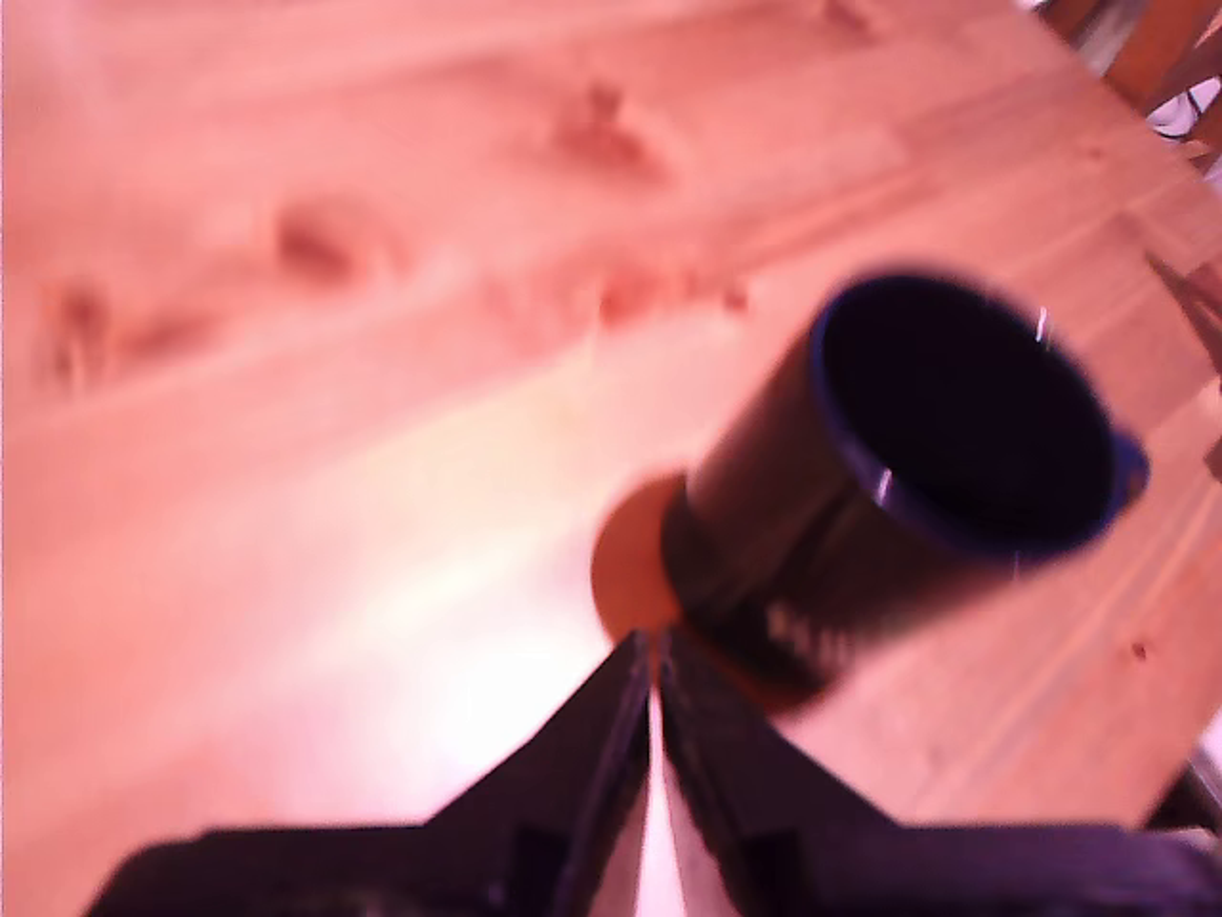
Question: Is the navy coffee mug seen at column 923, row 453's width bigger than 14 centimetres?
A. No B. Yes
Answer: A

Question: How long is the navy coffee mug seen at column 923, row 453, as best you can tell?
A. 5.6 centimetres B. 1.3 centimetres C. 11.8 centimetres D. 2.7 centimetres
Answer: C

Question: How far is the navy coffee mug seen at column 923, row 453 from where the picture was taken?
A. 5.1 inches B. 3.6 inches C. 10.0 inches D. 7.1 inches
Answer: C

